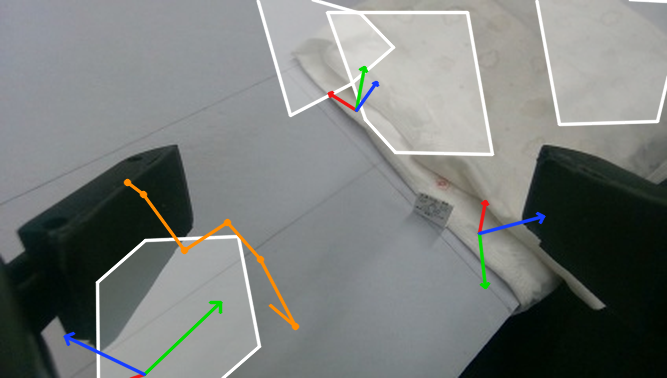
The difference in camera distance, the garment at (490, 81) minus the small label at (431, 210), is 5.8 cm.
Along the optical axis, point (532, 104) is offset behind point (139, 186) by 16.8 cm.
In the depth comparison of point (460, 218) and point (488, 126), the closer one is point (460, 218).
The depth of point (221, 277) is 16.4 cm.
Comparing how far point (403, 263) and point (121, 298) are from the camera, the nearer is point (121, 298).
